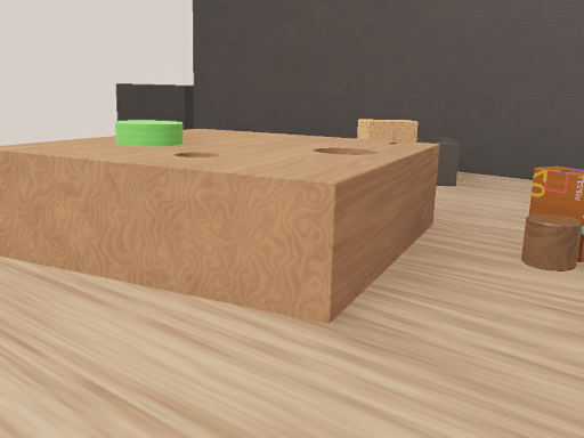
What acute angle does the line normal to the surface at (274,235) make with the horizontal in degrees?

0

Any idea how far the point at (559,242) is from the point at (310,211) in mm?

169

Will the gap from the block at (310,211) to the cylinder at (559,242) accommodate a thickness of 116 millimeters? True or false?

false

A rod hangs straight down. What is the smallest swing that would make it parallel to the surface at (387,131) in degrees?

0

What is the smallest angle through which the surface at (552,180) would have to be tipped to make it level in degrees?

90

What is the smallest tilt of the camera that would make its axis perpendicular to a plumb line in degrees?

13

